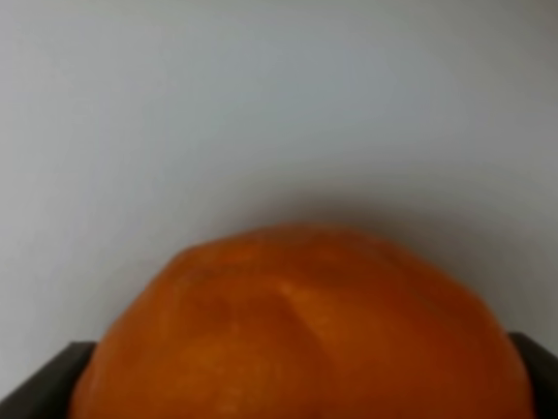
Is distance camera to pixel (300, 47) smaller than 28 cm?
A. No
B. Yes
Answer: B. Yes
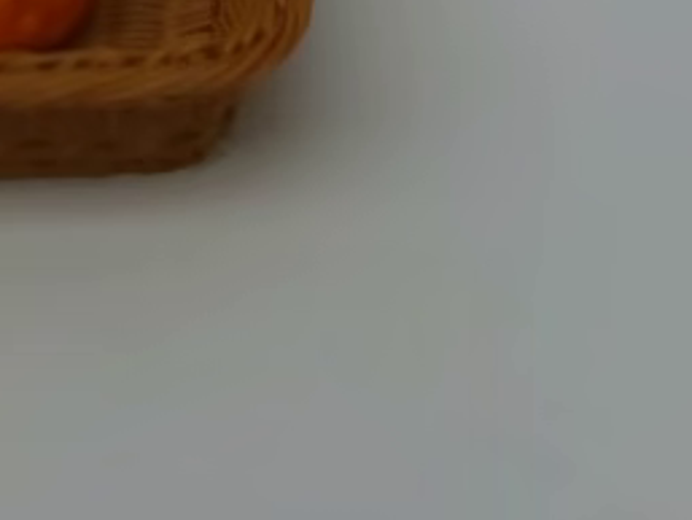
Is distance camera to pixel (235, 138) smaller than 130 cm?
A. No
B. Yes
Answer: B. Yes
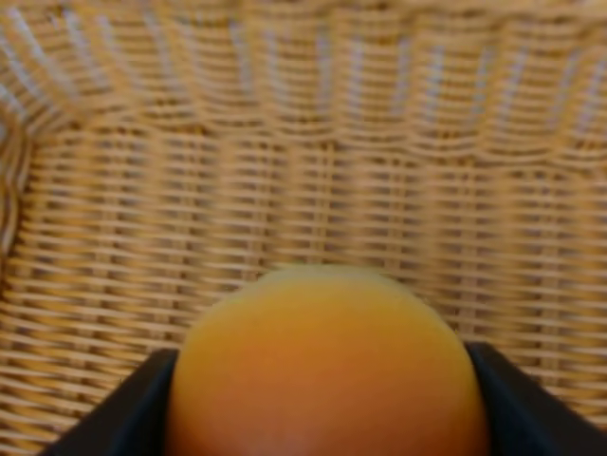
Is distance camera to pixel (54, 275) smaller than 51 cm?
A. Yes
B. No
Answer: A. Yes
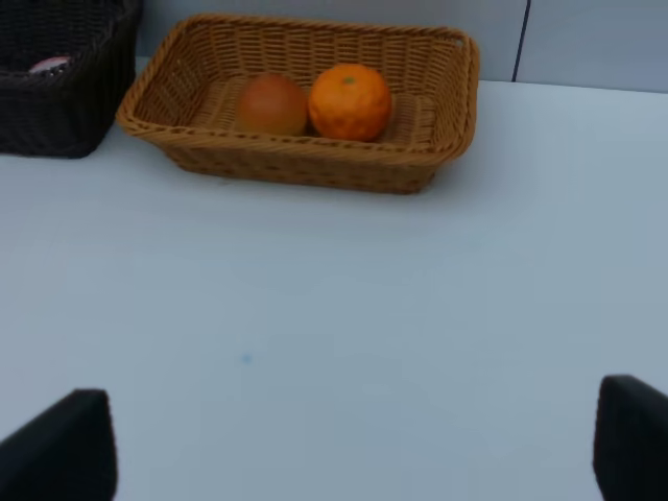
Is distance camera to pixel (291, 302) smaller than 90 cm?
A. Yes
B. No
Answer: A. Yes
